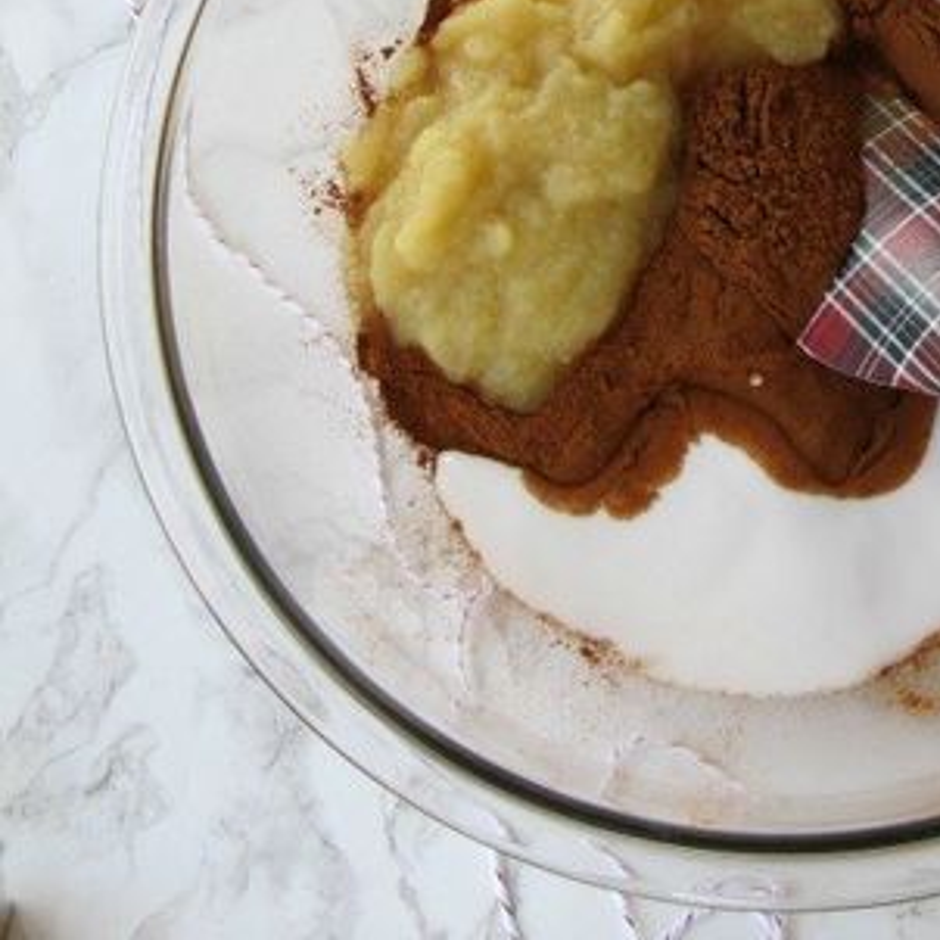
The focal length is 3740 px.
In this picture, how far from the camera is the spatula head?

71.1 centimetres

